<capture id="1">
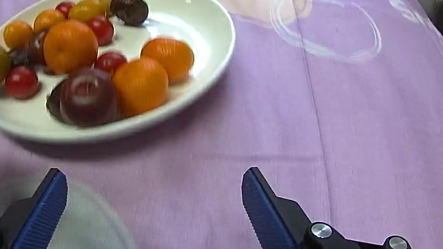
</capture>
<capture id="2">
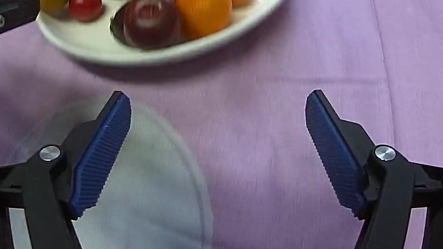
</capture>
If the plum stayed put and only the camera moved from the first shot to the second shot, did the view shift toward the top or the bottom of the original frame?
the bottom
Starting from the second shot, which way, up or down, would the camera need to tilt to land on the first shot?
up
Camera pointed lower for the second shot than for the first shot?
yes
